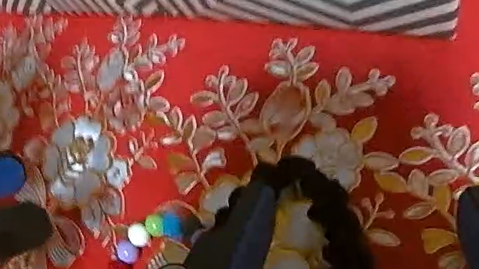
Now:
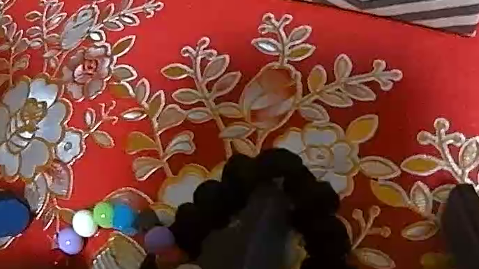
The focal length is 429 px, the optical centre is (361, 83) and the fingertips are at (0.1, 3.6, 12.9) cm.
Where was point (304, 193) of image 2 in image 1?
[318, 190]
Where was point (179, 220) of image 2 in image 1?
[217, 222]
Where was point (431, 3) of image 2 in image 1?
[412, 16]
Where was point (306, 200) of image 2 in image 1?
[321, 196]
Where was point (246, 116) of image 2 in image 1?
[266, 129]
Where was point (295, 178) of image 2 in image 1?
[309, 178]
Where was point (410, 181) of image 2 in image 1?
[408, 170]
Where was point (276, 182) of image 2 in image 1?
[295, 183]
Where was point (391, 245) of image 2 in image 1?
[395, 225]
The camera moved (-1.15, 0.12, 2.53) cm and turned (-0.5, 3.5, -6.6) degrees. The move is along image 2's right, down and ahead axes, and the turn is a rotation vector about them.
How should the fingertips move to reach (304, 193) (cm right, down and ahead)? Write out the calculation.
In image 1: (318, 190)
Lens distortion: small
Without the rotation = (318, 190) rotated by (0.5, -3.5, 6.6) degrees = (280, 180)
Disparity in x = 280 - 304 = -24 px
Pixels from centre = 280 - 361 = -81 px
Depth = (focal length * move right - pixels from centre * move ahead) / disparity = (429 * (-1.15) - (-81) * 2.53) / (-24) = (-493.35 - (-204.93)) / (-24) = -288.42 / (-24) = 12.0 cm
Right of the camera = (x - centre x) * depth / focal length = (304 - 361) * 12.0 / 429 = -1.6 cm
Down from the camera = (y - centre y) * depth / focal length = (193 - 83) * 12.0 / 429 = 3.1 cm
Offset = (right, down, depth) - fingertips = (-1.6, 3.1, 12.0) - (0.1, 3.6, 12.9) = (-1.7, -0.5, -0.9) cm
Is that point where the fingertips would close? yes
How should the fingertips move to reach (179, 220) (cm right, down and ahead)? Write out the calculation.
In image 1: (217, 222)
Lens distortion: too large to triangulate
Depth: about 11.6 cm
Right of the camera: about -5.5 cm
Down from the camera: about 4.1 cm
Offset = (right, down, depth) - fingertips = (-5.5, 4.1, 11.6) - (0.1, 3.6, 12.9) = (-5.6, 0.5, -1.3) cm
Is that point where the fingertips would close? no
